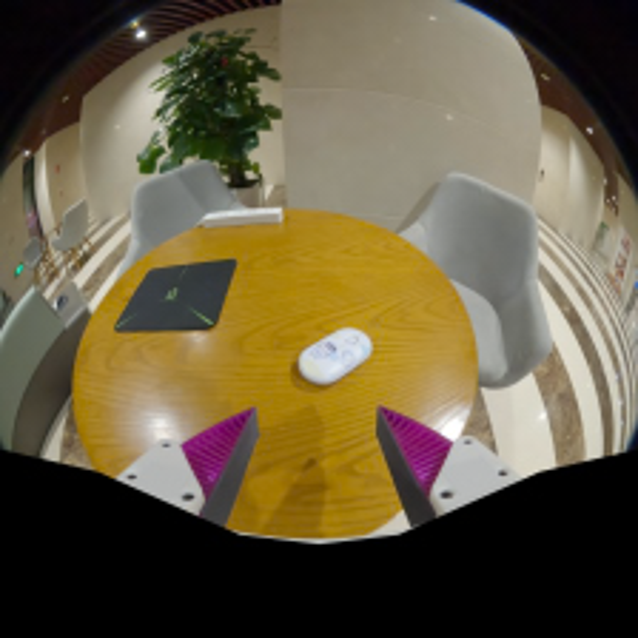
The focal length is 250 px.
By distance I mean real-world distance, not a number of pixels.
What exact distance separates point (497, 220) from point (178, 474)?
117.1 centimetres

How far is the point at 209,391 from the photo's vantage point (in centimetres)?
29.9

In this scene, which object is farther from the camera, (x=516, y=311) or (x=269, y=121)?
(x=269, y=121)

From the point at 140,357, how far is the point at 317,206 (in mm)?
988

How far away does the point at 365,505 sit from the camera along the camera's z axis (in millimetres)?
203

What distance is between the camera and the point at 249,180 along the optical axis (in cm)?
176.6

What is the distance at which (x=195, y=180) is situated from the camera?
1018mm

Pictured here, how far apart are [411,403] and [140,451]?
0.365 meters

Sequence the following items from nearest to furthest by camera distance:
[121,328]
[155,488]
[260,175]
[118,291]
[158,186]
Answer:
1. [155,488]
2. [121,328]
3. [118,291]
4. [158,186]
5. [260,175]

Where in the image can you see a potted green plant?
(215, 101)

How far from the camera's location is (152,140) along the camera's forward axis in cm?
103.1

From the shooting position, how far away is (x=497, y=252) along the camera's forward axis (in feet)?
2.725

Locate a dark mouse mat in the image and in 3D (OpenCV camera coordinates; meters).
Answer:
(175, 294), at (-0.285, -0.046, 0.433)

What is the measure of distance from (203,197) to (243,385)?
1.157m

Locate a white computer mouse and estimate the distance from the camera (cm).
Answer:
(337,354), 31.3 cm

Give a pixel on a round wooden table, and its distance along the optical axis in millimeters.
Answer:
(257,400), 294 millimeters

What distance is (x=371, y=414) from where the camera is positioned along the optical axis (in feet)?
0.919

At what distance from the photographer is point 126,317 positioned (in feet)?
1.276

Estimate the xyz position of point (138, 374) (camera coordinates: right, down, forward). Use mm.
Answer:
(-286, 89, 307)

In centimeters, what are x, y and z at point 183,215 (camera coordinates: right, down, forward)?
(-68.7, -52.2, 104.7)

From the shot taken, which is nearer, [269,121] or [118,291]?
[118,291]
